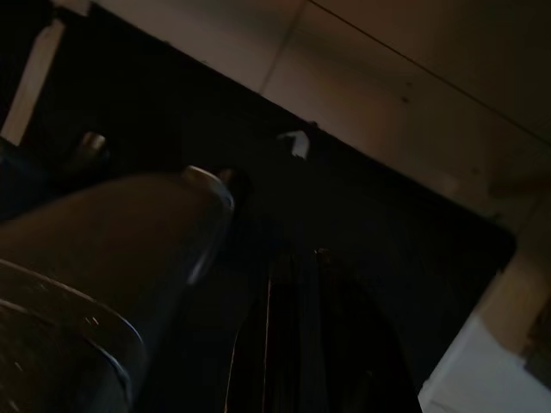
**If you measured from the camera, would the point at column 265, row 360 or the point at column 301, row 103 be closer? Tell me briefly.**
The point at column 265, row 360 is the nearer one.

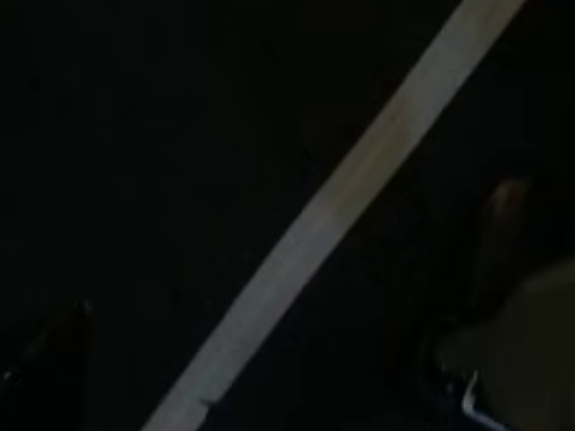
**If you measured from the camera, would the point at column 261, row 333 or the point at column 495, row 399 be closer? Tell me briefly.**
The point at column 495, row 399 is the nearer one.

